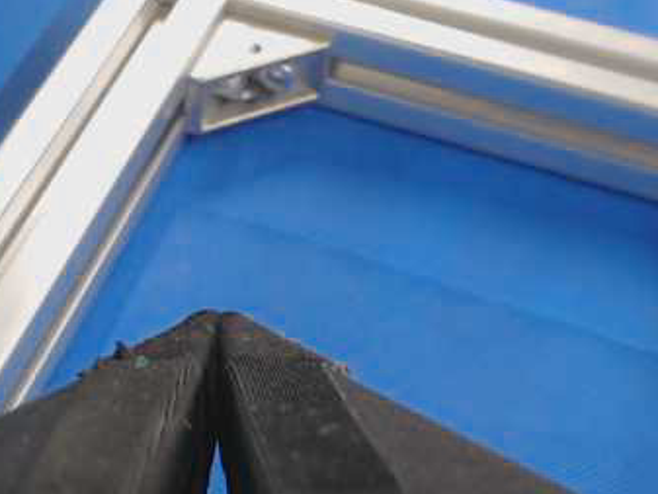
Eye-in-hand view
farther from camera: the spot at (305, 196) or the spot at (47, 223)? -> spot at (305, 196)
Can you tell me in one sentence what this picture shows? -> A dark gripper with its fingertips together points toward a corner of a silver metal frame, joined by a bracket, against a blue surface.
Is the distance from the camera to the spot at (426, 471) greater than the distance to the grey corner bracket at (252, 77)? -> No.
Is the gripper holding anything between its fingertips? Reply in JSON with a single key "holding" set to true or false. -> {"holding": false}
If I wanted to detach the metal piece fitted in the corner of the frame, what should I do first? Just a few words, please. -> Loosen its fasteners first.
